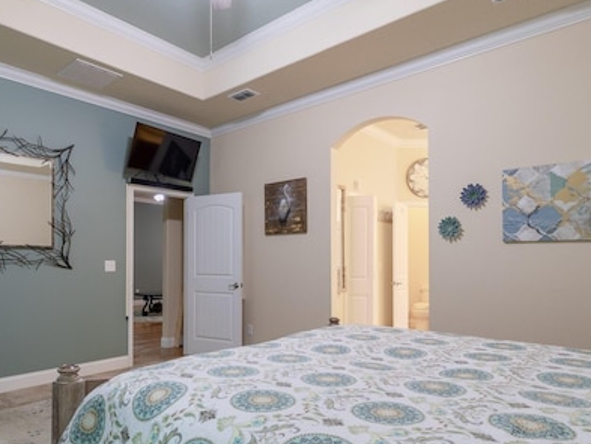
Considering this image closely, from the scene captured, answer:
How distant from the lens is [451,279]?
354cm

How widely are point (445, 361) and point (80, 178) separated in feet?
12.2

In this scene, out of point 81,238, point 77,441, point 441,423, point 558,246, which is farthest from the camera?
point 81,238

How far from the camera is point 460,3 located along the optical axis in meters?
3.06

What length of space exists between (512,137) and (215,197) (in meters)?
2.93

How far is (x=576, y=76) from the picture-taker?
3206mm

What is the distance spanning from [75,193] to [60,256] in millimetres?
639

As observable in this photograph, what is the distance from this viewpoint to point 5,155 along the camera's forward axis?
3.49 meters

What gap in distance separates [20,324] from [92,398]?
111 inches

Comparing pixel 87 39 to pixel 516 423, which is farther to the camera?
pixel 87 39

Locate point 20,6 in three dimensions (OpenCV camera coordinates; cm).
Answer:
(-203, -158, 302)

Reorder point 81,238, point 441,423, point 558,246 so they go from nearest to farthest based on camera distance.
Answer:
point 441,423
point 558,246
point 81,238

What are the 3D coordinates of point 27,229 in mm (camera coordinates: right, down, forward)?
(-2429, 68, 3583)

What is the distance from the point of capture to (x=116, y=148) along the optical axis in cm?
435

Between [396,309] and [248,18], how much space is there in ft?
13.5

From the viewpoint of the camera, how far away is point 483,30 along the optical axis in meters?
3.42

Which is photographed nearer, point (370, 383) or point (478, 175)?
point (370, 383)

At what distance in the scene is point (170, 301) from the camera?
5574 millimetres

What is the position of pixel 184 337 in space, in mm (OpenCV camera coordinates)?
(-1390, 1439, 5034)

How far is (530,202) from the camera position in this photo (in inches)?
128

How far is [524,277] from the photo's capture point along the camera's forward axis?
3250 mm

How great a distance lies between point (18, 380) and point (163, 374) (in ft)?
9.79

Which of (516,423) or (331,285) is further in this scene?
(331,285)
